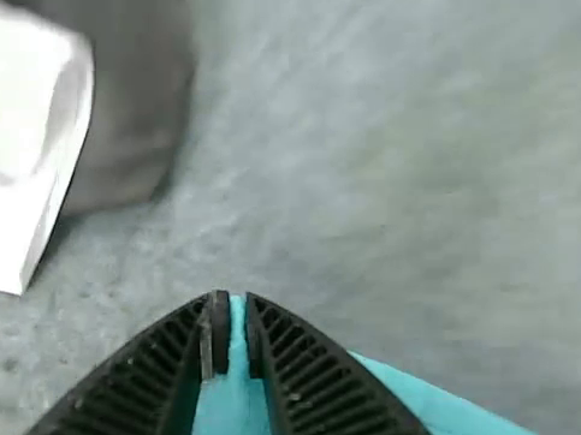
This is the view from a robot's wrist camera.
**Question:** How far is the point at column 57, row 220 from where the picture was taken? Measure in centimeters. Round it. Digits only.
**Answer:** 17

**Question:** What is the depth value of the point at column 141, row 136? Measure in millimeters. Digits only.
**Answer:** 180

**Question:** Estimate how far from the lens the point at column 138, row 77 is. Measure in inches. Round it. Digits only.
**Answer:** 7

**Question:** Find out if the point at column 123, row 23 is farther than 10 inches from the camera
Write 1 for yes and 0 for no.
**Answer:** 0

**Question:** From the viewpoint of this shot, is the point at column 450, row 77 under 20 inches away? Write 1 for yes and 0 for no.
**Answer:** 1

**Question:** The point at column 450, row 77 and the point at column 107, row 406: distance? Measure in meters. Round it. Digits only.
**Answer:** 0.17

